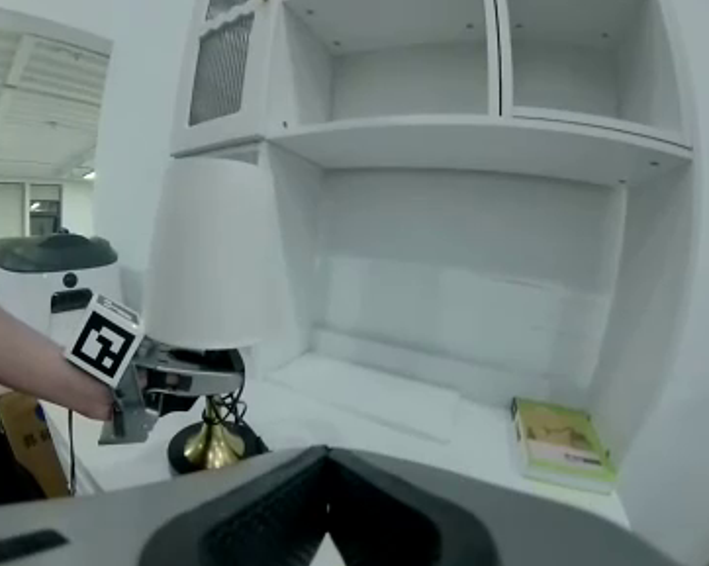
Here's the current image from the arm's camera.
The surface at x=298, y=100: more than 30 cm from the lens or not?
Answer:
yes
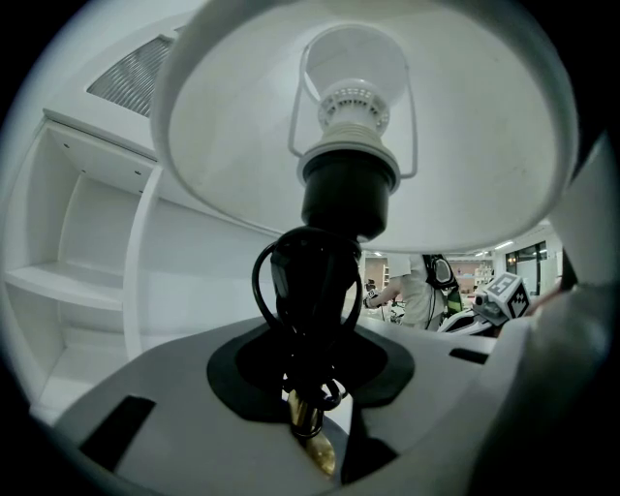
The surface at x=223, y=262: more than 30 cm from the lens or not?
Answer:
yes
